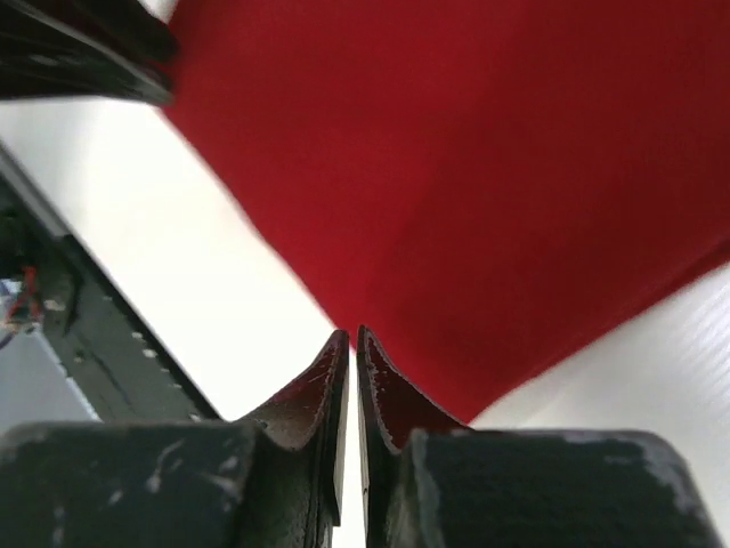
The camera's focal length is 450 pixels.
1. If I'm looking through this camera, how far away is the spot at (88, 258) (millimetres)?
369 mm or so.
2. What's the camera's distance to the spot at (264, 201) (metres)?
It's roughly 0.231 m from the lens.
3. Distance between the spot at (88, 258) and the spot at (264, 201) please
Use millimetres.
roughly 226 mm
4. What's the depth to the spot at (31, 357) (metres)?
The camera is 0.466 m from the spot at (31, 357).
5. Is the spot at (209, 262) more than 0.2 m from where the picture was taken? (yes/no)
Yes.
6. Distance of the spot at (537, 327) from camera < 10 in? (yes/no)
Yes.
